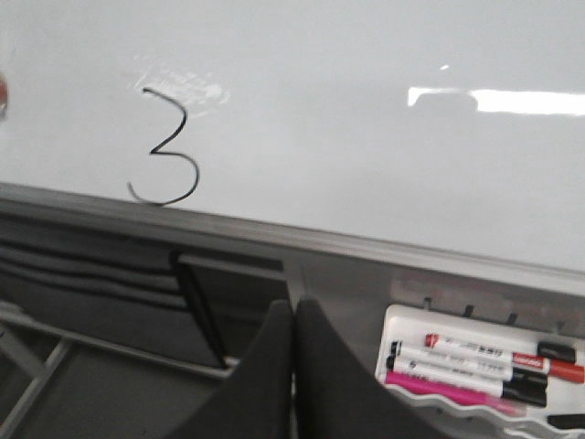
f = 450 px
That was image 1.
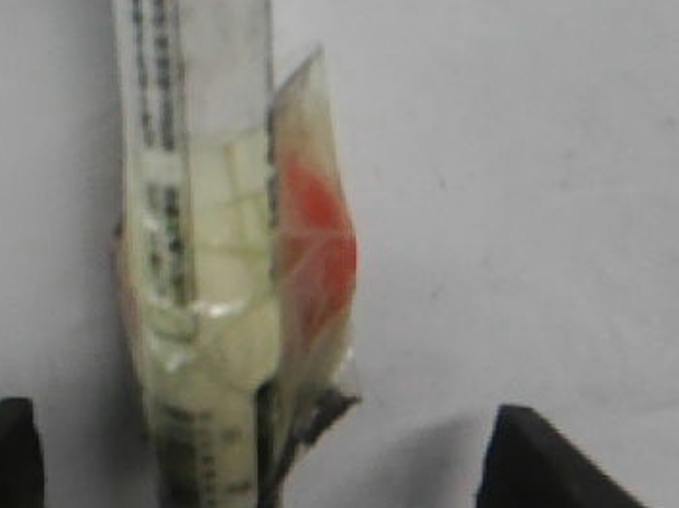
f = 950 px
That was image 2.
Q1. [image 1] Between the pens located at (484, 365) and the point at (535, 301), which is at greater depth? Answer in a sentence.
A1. Looking at the pens located at (484, 365) and the point at (535, 301), the one further back is the pens located at (484, 365).

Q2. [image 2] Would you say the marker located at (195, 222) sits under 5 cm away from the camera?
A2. no

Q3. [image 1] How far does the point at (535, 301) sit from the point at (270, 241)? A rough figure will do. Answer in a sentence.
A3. From the point at (270, 241) to the point at (535, 301) it is 22 cm.

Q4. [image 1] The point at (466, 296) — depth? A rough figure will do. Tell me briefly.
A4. The depth of the point at (466, 296) is 43 cm.

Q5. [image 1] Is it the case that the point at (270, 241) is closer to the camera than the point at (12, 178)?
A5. yes

